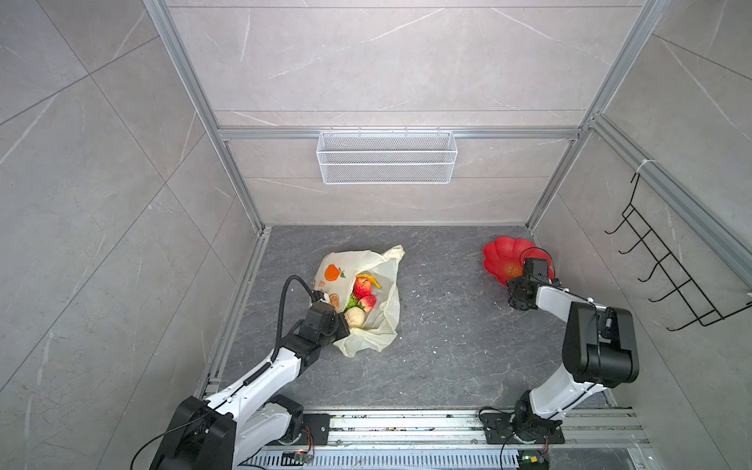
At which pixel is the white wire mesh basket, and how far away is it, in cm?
(344, 159), 90.0 cm
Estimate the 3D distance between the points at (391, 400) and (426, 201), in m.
0.74
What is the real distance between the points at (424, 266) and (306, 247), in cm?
47.7
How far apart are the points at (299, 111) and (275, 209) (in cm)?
44.3
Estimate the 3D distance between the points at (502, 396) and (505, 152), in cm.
79.0
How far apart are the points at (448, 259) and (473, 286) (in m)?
0.14
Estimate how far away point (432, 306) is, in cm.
98.7
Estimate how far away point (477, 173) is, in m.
1.07
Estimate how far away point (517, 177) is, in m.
1.09
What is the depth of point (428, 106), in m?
0.88
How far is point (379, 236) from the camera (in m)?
1.19
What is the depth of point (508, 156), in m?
1.02
